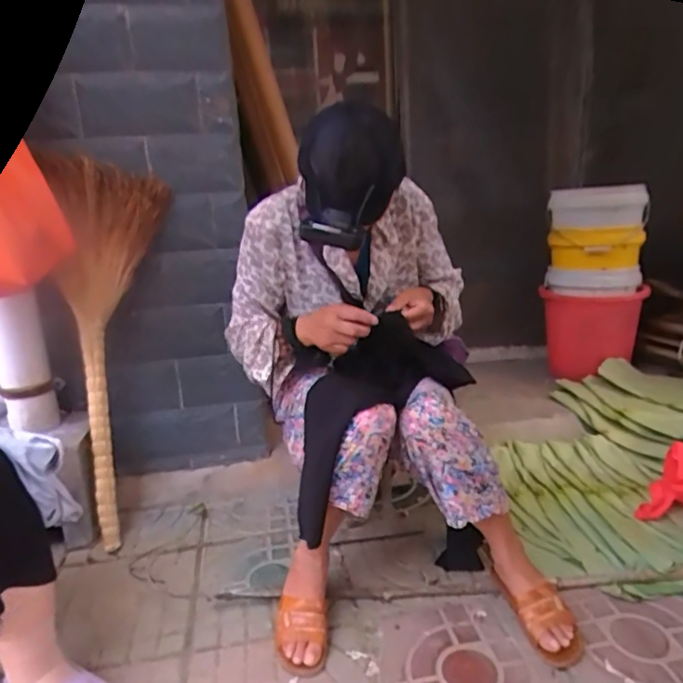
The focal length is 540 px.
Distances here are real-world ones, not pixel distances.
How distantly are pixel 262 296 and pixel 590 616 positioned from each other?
0.844 metres

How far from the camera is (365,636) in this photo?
3.131ft

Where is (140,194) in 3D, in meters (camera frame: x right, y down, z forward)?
(-0.498, -0.364, 1.351)

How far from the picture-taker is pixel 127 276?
134.0cm

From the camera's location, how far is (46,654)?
788 millimetres

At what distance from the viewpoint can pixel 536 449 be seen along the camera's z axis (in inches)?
59.92

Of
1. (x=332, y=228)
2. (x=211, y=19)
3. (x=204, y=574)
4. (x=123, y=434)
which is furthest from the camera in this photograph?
(x=123, y=434)

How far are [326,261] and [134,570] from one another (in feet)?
2.318

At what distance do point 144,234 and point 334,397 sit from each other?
733mm

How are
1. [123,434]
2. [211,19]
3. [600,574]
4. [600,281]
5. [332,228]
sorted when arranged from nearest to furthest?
[332,228] → [600,574] → [211,19] → [123,434] → [600,281]

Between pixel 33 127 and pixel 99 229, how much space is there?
0.287 m

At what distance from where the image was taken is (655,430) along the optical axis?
1538 mm

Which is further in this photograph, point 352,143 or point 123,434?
point 123,434

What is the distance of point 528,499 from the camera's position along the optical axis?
1250mm

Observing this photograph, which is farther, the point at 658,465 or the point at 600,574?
the point at 658,465

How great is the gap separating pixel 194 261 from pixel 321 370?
1.954 feet

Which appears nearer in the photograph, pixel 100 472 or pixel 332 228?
pixel 332 228

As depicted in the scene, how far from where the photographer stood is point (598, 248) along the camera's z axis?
1.700 meters

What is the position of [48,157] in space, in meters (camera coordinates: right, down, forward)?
(-0.708, -0.445, 1.318)

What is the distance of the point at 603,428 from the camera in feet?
5.213

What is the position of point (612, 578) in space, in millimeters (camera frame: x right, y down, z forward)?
(512, 447, 1027)

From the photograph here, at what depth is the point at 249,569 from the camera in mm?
1153

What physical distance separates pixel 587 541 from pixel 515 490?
0.611ft
